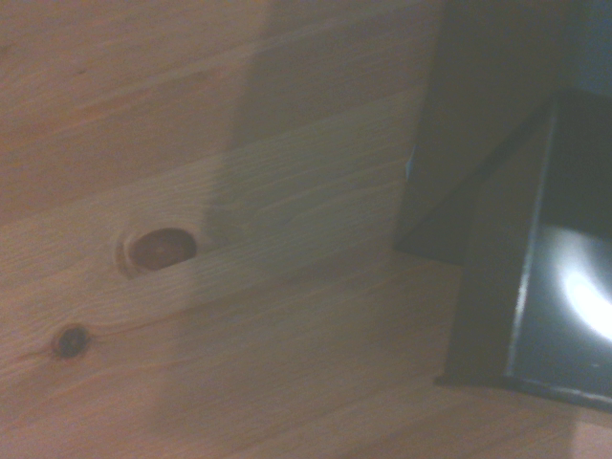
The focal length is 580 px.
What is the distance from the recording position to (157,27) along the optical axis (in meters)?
0.304

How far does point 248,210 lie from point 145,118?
0.071 m

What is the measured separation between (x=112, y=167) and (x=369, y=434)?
0.176 m

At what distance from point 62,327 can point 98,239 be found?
0.143 feet

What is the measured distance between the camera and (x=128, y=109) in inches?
11.48

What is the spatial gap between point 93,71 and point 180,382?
0.162m

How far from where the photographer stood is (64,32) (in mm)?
299

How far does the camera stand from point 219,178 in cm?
28.4

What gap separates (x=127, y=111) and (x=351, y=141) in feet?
0.370

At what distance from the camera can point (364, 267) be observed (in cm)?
27.9

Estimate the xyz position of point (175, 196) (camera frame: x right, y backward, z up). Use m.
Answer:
(-0.063, -0.282, 0.016)

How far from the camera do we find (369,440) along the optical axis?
25.9 centimetres

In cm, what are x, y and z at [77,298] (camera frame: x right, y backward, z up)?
(-10.7, -27.4, -3.3)

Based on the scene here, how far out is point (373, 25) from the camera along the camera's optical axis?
1.012 feet

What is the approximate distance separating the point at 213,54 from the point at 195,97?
2.5 cm

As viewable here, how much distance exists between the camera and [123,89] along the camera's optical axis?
11.58 inches

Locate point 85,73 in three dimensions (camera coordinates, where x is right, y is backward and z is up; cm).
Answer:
(-11.1, -29.5, 7.9)

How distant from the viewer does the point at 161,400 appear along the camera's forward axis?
0.860 ft
